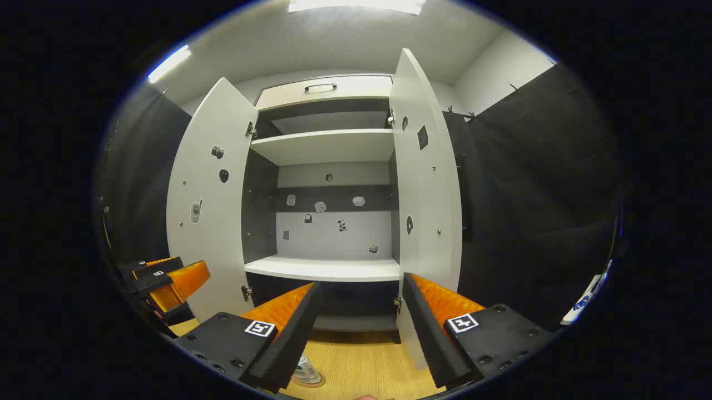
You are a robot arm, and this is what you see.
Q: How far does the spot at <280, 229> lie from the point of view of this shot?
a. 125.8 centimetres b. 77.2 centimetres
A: b. 77.2 centimetres
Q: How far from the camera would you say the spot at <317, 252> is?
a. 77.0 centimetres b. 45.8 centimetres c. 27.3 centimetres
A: a. 77.0 centimetres
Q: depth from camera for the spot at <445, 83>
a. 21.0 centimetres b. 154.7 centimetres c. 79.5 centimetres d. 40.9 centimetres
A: b. 154.7 centimetres
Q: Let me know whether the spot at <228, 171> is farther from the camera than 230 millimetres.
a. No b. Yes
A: b. Yes
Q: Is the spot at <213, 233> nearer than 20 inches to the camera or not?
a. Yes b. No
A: a. Yes
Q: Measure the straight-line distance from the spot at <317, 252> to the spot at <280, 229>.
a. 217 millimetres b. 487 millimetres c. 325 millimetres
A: a. 217 millimetres
